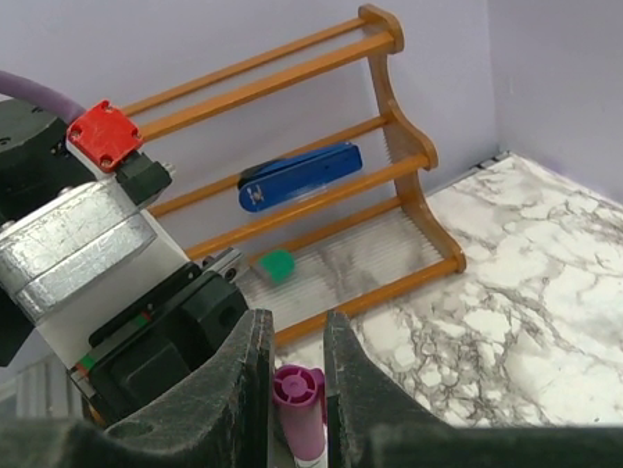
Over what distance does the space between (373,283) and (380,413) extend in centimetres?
61.5

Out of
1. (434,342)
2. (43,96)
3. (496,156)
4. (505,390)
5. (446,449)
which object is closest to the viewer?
(446,449)

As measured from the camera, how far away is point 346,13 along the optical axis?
0.73m

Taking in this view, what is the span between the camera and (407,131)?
64.7 cm

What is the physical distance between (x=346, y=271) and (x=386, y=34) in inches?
11.65

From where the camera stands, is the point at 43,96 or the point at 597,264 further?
the point at 597,264

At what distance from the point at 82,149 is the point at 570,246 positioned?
0.60m

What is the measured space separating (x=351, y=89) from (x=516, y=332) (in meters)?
0.40

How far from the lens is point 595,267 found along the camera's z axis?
1.990 feet

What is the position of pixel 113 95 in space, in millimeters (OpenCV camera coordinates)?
(-240, -168, 666)

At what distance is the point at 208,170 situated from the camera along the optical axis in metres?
0.75

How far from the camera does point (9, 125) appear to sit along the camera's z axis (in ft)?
0.73

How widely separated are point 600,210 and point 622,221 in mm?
32

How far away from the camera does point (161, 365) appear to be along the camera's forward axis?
0.18 metres

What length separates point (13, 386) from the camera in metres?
0.76

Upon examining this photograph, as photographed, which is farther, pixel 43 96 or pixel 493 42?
pixel 493 42

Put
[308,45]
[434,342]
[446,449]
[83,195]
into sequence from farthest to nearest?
1. [308,45]
2. [434,342]
3. [83,195]
4. [446,449]

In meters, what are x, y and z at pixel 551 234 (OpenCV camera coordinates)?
(0.297, 0.000, 0.666)

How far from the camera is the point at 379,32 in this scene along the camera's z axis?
633 mm

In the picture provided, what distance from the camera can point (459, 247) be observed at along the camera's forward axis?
65.9cm

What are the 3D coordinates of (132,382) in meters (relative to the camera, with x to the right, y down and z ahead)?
(-0.059, 0.049, 0.178)

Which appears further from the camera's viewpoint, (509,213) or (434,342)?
(509,213)

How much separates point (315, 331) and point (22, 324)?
1.385ft
